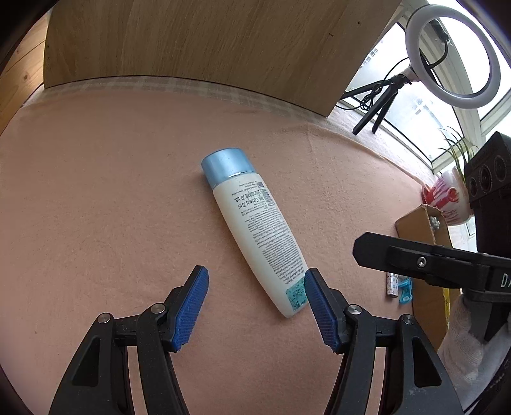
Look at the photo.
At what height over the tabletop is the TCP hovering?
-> 0.9 in
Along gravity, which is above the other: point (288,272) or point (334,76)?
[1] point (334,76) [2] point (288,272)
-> [1]
